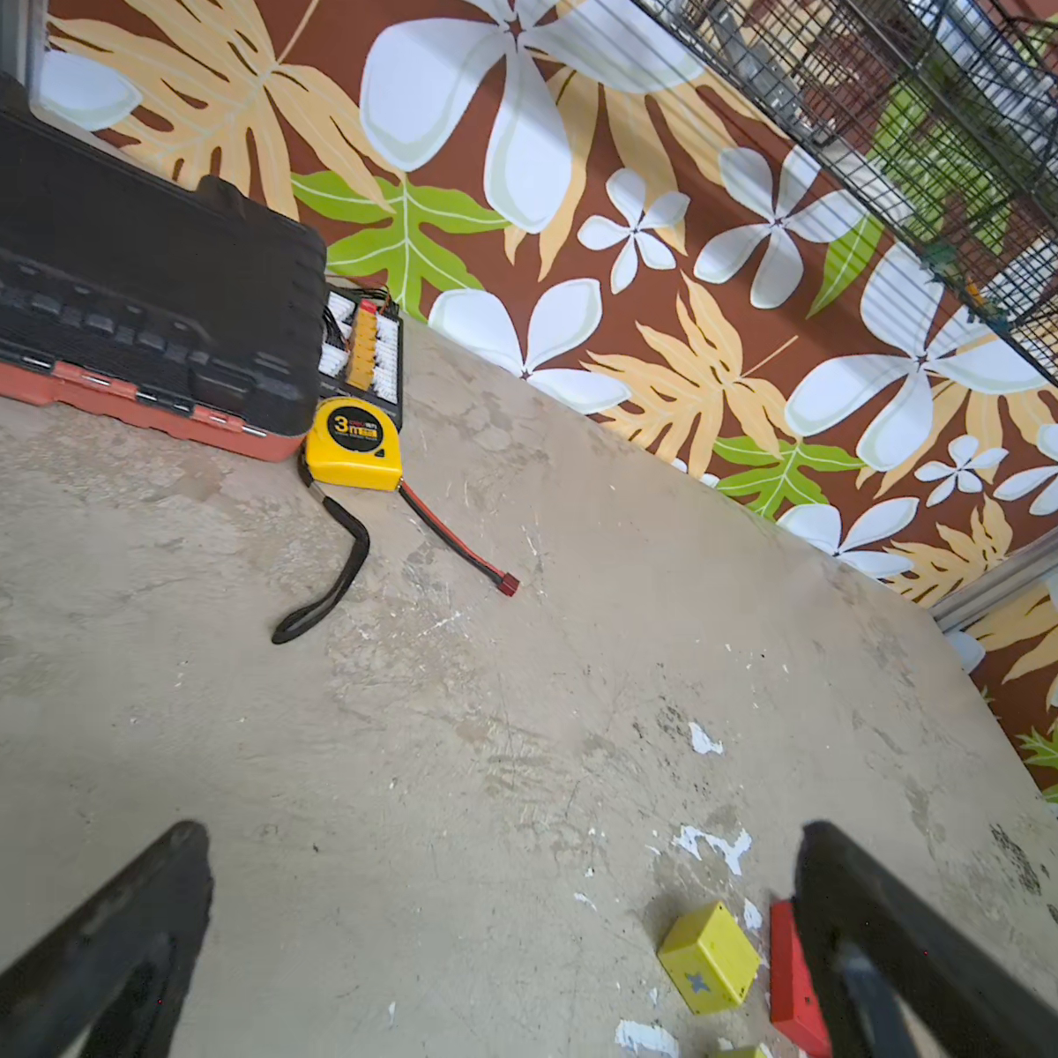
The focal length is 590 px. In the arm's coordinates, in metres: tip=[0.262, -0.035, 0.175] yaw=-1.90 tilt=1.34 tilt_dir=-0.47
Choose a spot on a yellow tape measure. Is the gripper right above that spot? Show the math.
Yellow tape measure: pixel (350, 443)
Where the gripper would land: (222, 1053)
Gap right in the picture ≈ -0.019 m (as if seen from straight overhead; perspective puts the point's pixel right of the landing spot)
Gap up in the picture ≈ 0.263 m
Picture right, in the arm's axes = (cos(yaw), sin(yaw)) = (cos(-1.90), sin(-1.90)) = (-0.323, -0.946)
Picture up, in the arm's axes = (-sin(yaw), cos(yaw)) = (0.946, -0.323)
Move = gap right × picture right + gap up × picture up = -0.019 × (-0.323, -0.946) + 0.263 × (0.946, -0.323) = (0.255, -0.067) m
New position = tip + move = (0.262, -0.035) + (0.255, -0.067) = (0.517, -0.102) m
Distance to move = √(0.255² + (-0.067)²) = 0.264 m
Lined up (within 0.02 m)? 0.264 ≥ 0.02, so no
